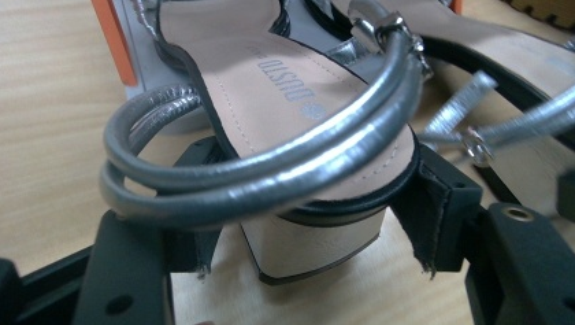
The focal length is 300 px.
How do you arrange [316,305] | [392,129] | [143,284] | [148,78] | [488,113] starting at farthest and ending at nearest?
[488,113]
[148,78]
[316,305]
[392,129]
[143,284]

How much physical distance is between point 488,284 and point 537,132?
0.086m

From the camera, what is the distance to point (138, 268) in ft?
0.184

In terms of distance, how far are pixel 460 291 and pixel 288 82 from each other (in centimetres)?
11.4

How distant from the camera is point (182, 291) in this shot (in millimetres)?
117

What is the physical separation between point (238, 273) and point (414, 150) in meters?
0.084

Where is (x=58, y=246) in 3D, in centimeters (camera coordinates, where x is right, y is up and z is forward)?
(-9.5, -3.5, 12.2)

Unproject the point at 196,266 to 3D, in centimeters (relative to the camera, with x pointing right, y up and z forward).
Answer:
(-2.4, -2.7, 7.7)

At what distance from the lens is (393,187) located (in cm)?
7.7

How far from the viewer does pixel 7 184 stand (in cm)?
13.4

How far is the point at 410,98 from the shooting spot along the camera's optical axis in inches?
3.35

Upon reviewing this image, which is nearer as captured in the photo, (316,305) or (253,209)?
(253,209)

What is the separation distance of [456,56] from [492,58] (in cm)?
1.9

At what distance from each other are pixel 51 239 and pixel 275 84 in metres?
0.114

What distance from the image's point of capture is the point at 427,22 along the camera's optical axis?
7.38 inches

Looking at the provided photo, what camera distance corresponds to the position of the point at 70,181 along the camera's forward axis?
138 millimetres

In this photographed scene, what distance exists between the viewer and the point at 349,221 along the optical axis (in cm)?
7.5

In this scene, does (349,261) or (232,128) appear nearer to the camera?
(232,128)

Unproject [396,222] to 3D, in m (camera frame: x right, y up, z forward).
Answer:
(0.052, -0.029, 0.141)

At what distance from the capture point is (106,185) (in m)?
0.074

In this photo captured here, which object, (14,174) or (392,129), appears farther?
(14,174)

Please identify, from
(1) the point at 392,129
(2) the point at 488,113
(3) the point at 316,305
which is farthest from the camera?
(2) the point at 488,113

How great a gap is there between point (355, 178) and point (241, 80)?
5.1 cm
